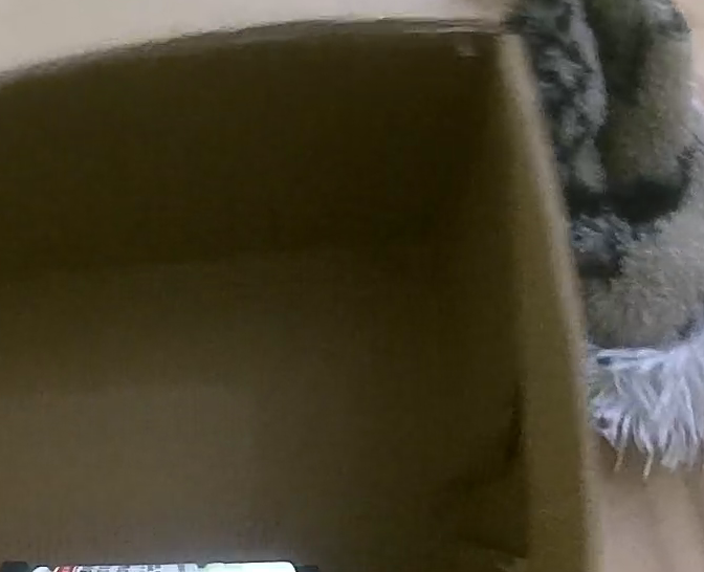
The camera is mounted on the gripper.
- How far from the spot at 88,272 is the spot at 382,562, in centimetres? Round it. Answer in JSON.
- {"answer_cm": 14}
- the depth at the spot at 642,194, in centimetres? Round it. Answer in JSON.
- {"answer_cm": 25}
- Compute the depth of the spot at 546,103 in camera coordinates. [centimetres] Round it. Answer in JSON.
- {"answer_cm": 23}
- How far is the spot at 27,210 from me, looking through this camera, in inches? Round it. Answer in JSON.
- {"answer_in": 7}
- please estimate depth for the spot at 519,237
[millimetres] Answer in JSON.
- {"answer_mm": 124}
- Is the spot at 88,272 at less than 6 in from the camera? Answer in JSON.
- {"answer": false}
